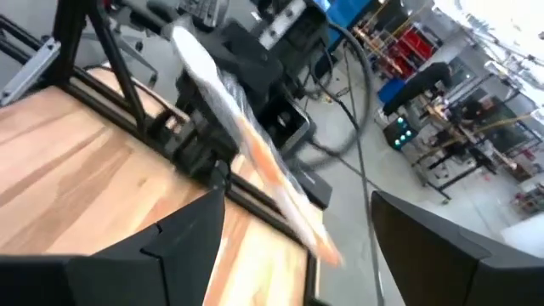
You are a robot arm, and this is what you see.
Given pixel (272, 121) and pixel (191, 36), the farther one from the lens is pixel (272, 121).
distance from pixel (212, 96) to pixel (530, 102) is roughly 631.4 cm
Measured from the camera, pixel (212, 96) is 15.8 cm away.
The camera's distance to pixel (477, 228) comes out to 482.1 cm.
The distance from the camera to pixel (498, 231) is 528.6 cm.
The Euclidean distance from pixel (335, 38) to pixel (477, 228) measures 554.0 cm.
As the crow flies, pixel (191, 36) to pixel (272, 121) is 12.0 cm.
Between pixel (335, 38) and pixel (530, 102), the one that comes first in depth is pixel (335, 38).
